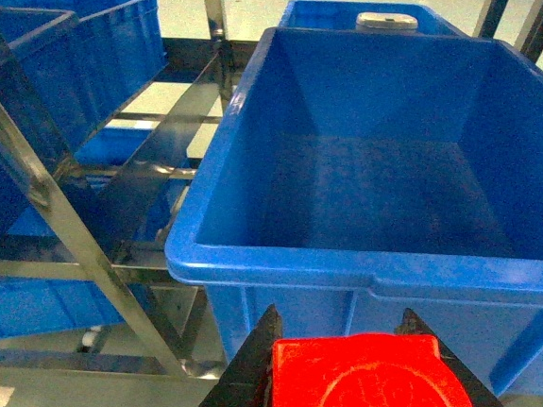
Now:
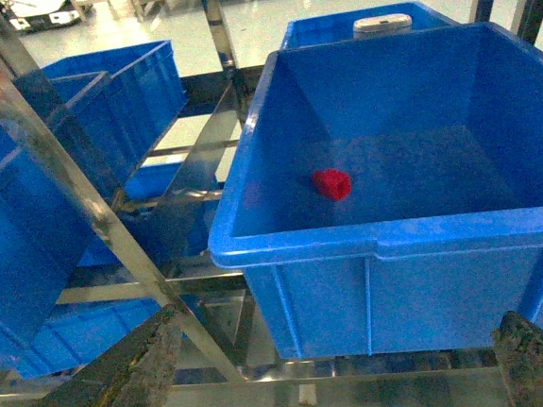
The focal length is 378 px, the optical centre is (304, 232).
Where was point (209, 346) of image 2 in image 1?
[152, 338]
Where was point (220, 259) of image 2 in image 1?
[178, 269]
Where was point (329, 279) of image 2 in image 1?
[306, 307]
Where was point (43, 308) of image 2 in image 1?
out of view
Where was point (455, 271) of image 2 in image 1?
[453, 319]
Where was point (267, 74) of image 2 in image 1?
[261, 51]
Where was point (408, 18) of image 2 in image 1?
[414, 21]
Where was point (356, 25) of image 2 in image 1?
[360, 18]
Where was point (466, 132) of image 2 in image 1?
[456, 151]
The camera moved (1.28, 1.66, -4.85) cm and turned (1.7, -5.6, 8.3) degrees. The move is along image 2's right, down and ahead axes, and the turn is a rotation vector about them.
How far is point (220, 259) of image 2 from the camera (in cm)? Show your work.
In image 1: (178, 269)
Lens distortion: small
Without the rotation = (178, 269) rotated by (-1.7, 5.6, -8.3) degrees = (225, 294)
Shift in y = 294 − 259 = 35 px
Pixels from centre = 294 − 232 = 62 px
Depth = (focal length × move down − pixels from centre × move ahead) / shift = (378 × 1.66 − 62 × (-4.85)) / 35 = (627.48 − (-300.7)) / 35 = 928.18 / 35 = 26.5 cm
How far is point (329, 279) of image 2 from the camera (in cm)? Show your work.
In image 1: (306, 307)
Lens distortion: small
Without the rotation = (306, 307) rotated by (-1.7, 5.6, -8.3) degrees = (355, 315)
Shift in y = 315 − 279 = 36 px
Pixels from centre = 315 − 232 = 83 px
Depth = (focal length × move down − pixels from centre × move ahead) / shift = (378 × 1.66 − 83 × (-4.85)) / 36 = (627.48 − (-402.55)) / 36 = 1030.03 / 36 = 28.6 cm
